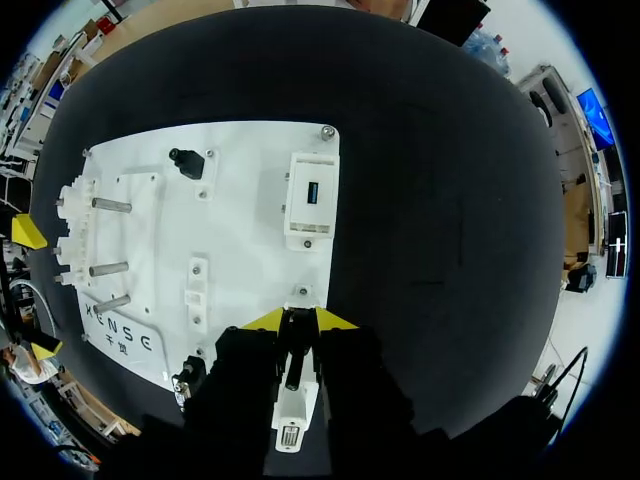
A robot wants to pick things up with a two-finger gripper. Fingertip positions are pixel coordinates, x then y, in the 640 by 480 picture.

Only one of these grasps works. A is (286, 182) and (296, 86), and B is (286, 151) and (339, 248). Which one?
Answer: B

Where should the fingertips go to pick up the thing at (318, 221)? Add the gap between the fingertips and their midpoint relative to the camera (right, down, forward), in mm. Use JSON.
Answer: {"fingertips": [[271, 196], [351, 200]], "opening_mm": 52, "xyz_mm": [2, -23, 134]}

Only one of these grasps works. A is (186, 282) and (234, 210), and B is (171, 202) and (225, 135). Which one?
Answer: B

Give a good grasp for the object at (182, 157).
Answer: [[196, 204], [200, 138]]

